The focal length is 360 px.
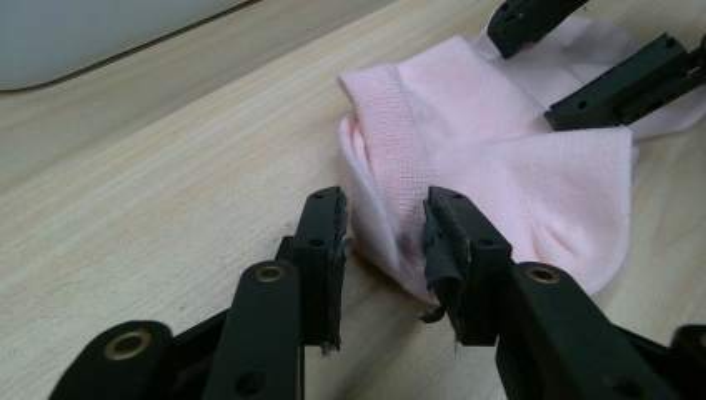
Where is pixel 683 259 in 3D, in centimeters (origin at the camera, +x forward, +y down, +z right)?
(12.0, 2.0, 11.0)

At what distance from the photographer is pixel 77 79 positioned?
0.14m

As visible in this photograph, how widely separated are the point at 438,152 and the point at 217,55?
0.356 feet

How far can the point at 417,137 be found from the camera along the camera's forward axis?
10.5cm

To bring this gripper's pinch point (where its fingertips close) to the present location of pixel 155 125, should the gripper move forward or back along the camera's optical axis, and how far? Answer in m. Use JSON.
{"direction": "forward", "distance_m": 0.021}

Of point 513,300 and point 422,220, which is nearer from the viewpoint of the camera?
point 513,300

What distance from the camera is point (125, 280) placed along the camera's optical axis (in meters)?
0.10

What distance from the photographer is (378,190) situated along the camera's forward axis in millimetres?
101

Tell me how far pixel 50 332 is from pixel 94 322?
10 millimetres

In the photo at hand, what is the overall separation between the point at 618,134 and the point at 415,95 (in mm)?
59

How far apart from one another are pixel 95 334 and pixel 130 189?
4.6 cm

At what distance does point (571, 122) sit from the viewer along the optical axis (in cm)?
12.4

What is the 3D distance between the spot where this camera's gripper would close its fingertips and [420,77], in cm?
5.3

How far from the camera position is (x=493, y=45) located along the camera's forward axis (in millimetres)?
164

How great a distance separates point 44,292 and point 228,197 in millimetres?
56

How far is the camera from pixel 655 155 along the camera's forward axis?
144 millimetres

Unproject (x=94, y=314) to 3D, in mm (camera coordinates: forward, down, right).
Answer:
(98, 31, -71)

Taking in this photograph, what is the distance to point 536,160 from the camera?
0.10m

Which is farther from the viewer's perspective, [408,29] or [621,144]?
[408,29]

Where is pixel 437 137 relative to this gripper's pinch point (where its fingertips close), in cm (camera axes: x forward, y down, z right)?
(0.2, -2.8, 1.7)

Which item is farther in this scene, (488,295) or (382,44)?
(382,44)

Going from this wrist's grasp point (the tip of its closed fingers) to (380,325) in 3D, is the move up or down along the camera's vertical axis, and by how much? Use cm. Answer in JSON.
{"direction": "down", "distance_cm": 2.8}

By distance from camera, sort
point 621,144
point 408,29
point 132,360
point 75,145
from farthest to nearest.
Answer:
point 408,29 > point 75,145 > point 621,144 > point 132,360

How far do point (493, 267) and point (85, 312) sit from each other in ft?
0.35

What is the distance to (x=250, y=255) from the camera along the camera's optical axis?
0.11 metres

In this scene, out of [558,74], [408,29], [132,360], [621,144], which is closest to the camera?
[132,360]

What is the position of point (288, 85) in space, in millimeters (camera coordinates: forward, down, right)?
(151, -48, -27)
